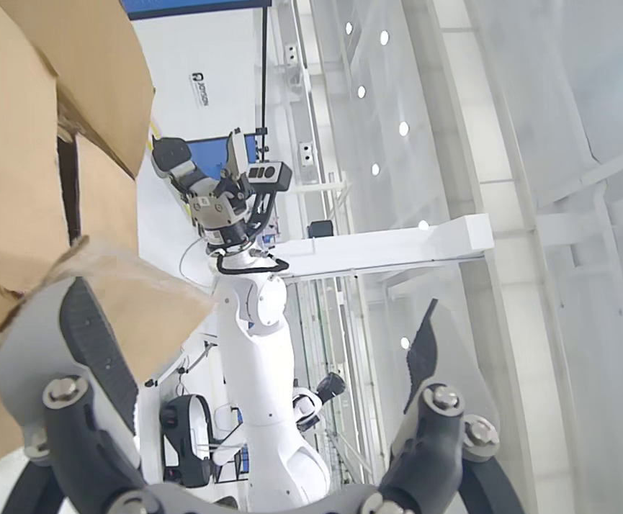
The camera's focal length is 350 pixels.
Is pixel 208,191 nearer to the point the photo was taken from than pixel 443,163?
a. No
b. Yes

b

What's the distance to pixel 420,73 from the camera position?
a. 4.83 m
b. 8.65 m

b

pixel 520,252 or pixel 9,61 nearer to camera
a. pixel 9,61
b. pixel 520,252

a

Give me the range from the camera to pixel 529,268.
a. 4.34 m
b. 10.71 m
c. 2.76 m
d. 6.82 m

d

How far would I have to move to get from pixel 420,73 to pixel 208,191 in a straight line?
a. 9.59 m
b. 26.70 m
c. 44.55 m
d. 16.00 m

a

